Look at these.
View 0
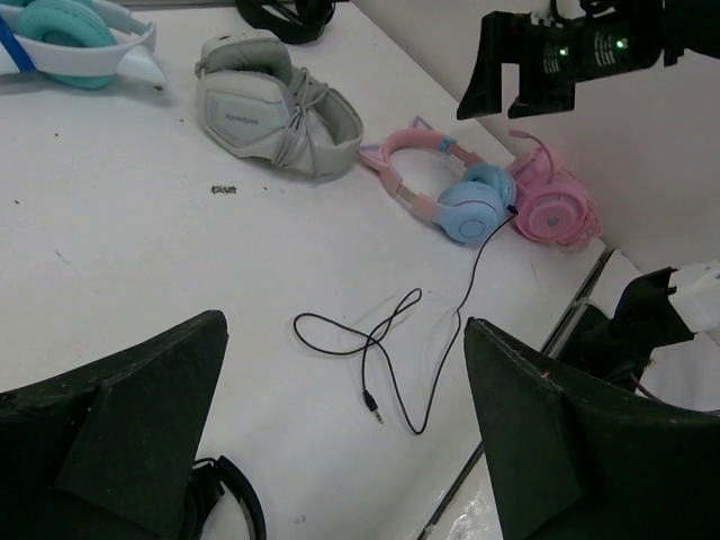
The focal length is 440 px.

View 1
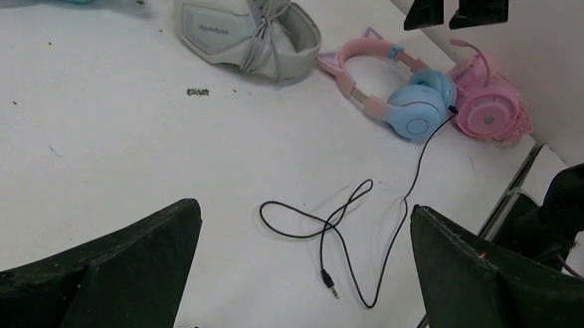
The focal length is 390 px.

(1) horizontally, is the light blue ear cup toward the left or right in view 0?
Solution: right
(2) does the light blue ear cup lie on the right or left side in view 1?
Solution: right
